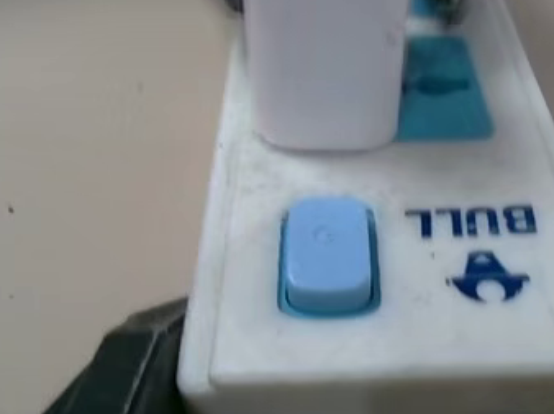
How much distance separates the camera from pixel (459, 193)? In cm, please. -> 9.5 cm
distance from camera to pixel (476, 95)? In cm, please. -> 11.2 cm
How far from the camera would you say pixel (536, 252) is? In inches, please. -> 3.3 in
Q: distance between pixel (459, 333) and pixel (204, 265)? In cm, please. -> 3.5 cm
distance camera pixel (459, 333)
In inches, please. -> 2.9 in
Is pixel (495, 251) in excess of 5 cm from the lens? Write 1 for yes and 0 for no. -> 1
